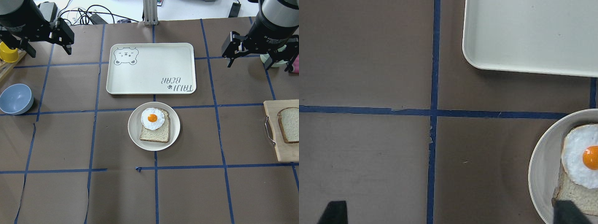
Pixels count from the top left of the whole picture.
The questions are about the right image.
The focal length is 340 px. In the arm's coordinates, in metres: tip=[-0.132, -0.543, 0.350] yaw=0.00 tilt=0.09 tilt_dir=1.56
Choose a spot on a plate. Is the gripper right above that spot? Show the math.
Plate: pixel (542, 166)
Where the gripper would land: (429, 121)
Offset right in the picture ≈ 0.168 m
Offset up in the picture ≈ -0.069 m
Picture right, in the arm's axes = (cos(yaw), sin(yaw)) = (cos(0.00), sin(0.00)) = (1.000, 0.000)
Picture up, in the arm's axes = (-sin(yaw), cos(yaw)) = (0.000, 1.000)
Move = offset right × picture right + offset up × picture up = 0.168 × (1.000, 0.000) + (-0.069) × (0.000, 1.000) = (0.168, -0.069) m
Goal = tip + move = (-0.132, -0.543) + (0.168, -0.069) = (0.036, -0.612) m
Distance to move = √(0.168² + (-0.069)²) = 0.182 m
Lined up (within 0.02 m)? 0.182 ≥ 0.02, so no
